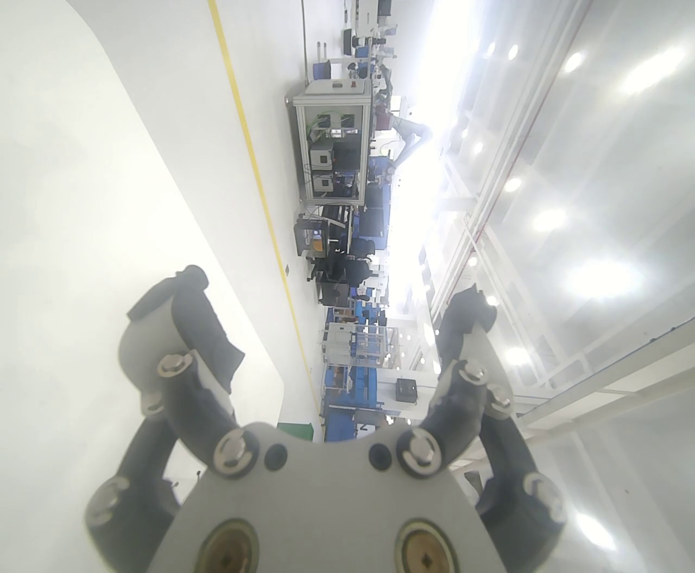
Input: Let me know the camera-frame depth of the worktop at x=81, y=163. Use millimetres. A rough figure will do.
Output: 217 millimetres
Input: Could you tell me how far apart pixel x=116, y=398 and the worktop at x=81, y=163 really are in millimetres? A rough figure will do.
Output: 237 millimetres
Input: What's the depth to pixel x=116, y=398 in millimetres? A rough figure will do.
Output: 264 millimetres
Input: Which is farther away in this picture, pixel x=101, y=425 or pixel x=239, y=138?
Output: pixel x=239, y=138
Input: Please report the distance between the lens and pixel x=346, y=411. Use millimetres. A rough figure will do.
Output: 6652 millimetres
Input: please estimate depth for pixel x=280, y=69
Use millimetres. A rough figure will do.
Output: 2388 millimetres
